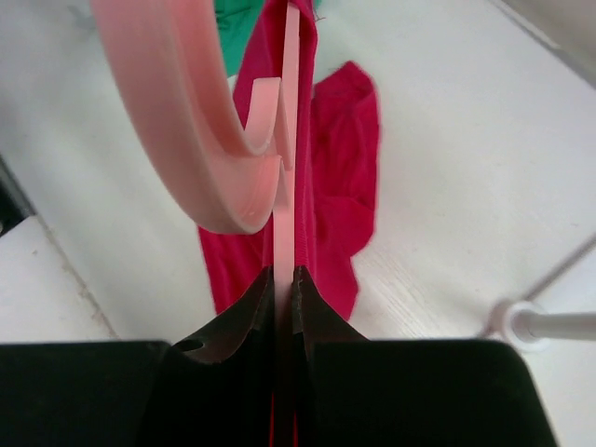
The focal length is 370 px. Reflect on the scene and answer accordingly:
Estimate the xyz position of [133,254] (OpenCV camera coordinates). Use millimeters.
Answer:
(-211, 36, 466)

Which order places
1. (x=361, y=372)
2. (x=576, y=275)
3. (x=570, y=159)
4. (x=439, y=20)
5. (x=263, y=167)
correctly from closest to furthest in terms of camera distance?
(x=361, y=372) → (x=263, y=167) → (x=576, y=275) → (x=570, y=159) → (x=439, y=20)

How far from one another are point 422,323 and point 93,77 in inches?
22.28

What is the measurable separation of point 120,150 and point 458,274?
0.473 metres

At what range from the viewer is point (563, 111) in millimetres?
502

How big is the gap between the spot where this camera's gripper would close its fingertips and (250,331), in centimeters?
6.5

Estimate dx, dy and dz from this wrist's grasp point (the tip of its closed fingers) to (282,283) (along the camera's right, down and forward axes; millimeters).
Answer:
(-1, 1, -22)

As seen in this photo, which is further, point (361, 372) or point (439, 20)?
point (439, 20)

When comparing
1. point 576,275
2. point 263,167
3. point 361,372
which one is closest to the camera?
point 361,372

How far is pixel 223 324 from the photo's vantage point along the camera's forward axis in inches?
3.52

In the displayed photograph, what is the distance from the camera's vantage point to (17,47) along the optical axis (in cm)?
54.8

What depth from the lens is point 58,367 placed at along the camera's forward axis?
0.034 m

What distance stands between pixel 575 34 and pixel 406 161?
12.43 inches

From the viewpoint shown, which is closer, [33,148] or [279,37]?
[279,37]

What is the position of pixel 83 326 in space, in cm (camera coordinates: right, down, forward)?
(-26.2, 12.1, 44.2)

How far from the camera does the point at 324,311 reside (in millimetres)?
98

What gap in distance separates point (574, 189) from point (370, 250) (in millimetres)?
281

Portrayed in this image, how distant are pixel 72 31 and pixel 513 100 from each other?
2.158 ft

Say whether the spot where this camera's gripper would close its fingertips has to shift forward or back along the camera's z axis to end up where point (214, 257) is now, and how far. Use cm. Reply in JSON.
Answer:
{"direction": "forward", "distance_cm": 30.0}

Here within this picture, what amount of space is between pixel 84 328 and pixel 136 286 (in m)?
0.077

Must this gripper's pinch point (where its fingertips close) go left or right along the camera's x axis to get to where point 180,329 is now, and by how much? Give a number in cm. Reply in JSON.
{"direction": "left", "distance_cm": 13.9}

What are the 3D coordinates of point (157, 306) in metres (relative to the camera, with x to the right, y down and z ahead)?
(-0.174, 0.099, 0.449)

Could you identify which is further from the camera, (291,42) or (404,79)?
(404,79)

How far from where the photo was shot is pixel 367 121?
0.494m

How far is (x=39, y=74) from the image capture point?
0.535 meters

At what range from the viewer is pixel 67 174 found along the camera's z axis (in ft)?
1.623

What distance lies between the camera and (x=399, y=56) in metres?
0.531
